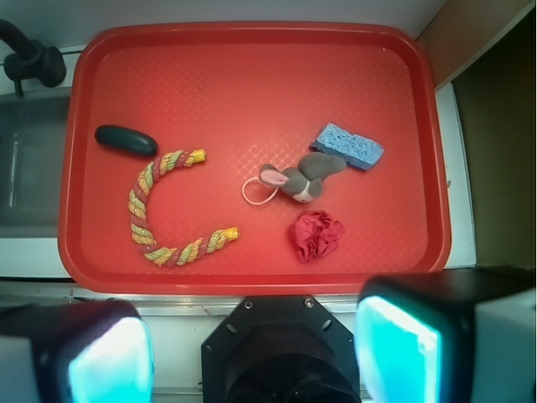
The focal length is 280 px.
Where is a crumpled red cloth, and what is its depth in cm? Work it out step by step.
Pixel: (316, 235)
Edge pixels: (294, 239), (343, 227)
Size in pixels = √((343 - 294)² + (239 - 227)²) = 50 px
Physical size ≈ 4.7 cm
Distance = focal length · physical size / size in pixels = 280 · 4.7 / 50 = 26.3 cm
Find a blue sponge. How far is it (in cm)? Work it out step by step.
Pixel: (349, 145)
Edge pixels: (318, 135), (378, 160)
Size in pixels = √((378 - 318)² + (160 - 135)²) = 65 px
Physical size ≈ 6.8 cm
Distance = focal length · physical size / size in pixels = 280 · 6.8 / 65 = 29.3 cm
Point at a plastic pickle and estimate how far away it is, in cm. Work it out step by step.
Pixel: (126, 140)
Edge pixels: (96, 131), (158, 148)
Size in pixels = √((158 - 96)² + (148 - 131)²) = 64 px
Physical size ≈ 7.1 cm
Distance = focal length · physical size / size in pixels = 280 · 7.1 / 64 = 31.1 cm
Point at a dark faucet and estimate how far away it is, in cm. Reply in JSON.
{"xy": [33, 58], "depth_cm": 29.3}
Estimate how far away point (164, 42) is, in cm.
31.2
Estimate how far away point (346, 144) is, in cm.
27.9
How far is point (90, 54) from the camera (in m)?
0.305
